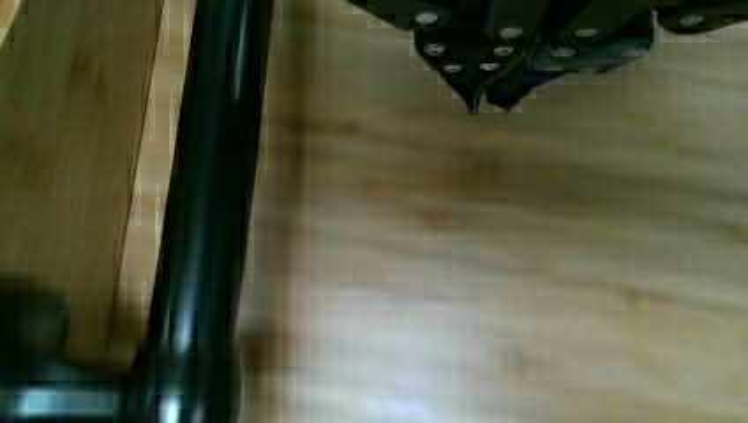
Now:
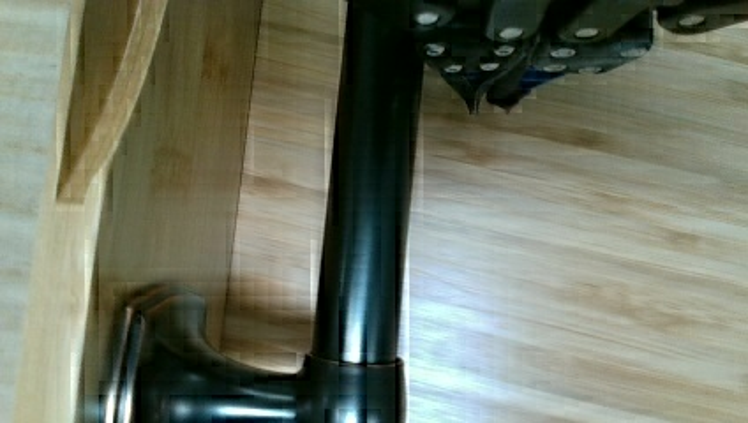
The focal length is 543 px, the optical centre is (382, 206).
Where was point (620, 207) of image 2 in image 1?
[378, 191]
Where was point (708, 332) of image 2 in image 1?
[463, 305]
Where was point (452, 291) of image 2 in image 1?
hidden
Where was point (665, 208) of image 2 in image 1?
[421, 191]
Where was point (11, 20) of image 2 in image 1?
out of view
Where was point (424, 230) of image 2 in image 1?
hidden
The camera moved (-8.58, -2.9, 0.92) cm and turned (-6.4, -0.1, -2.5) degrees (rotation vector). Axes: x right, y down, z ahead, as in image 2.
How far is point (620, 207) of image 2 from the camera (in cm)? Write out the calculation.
Same point in image 1: (378, 191)
Lens distortion: small
Without the rotation = (378, 191) rotated by (6.4, 0.1, 2.5) degrees = (381, 130)
Parallax in x = 381 - 620 = -239 px
Pixels from centre = 381 - 382 = -1 px
Depth = (focal length * move right - pixels from centre * move ahead) / parallax = (543 * (-8.58) - (-1) * 0.92) / (-239) = (-4658.94 - (-0.92)) / (-239) = -4658.02 / (-239) = 19.5 cm
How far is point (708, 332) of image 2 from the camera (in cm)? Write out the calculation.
Same point in image 1: (463, 305)
Lens distortion: small
Without the rotation = (463, 305) rotated by (6.4, 0.1, 2.5) degrees = (460, 247)
Parallax in x = 460 - 708 = -248 px
Pixels from centre = 460 - 382 = 78 px
Depth = (focal length * move right - pixels from centre * move ahead) / parallax = (543 * (-8.58) - 78 * 0.92) / (-248) = (-4658.94 - 71.76) / (-248) = -4730.7 / (-248) = 19.1 cm
